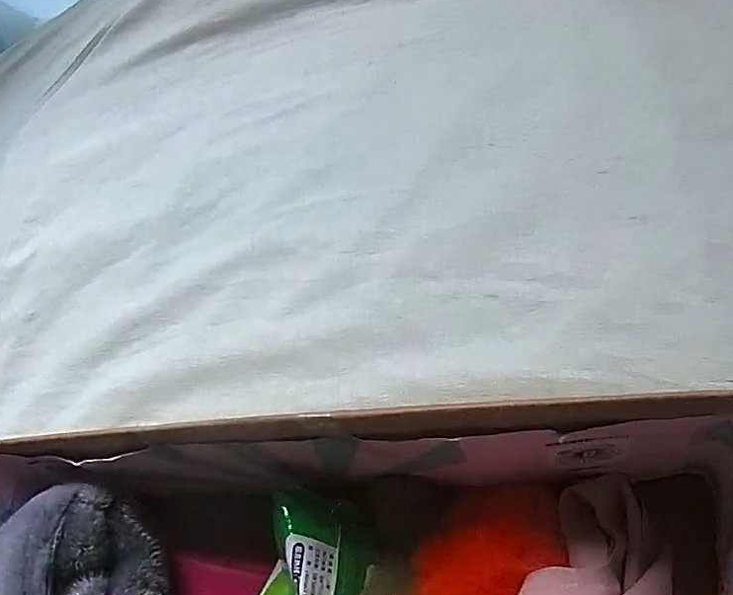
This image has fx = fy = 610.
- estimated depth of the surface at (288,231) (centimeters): 34.3
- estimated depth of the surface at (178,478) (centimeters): 24.0
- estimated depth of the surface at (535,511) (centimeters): 19.5
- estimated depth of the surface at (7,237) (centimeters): 45.9
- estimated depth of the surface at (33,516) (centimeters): 20.8
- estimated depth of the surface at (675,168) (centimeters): 28.0
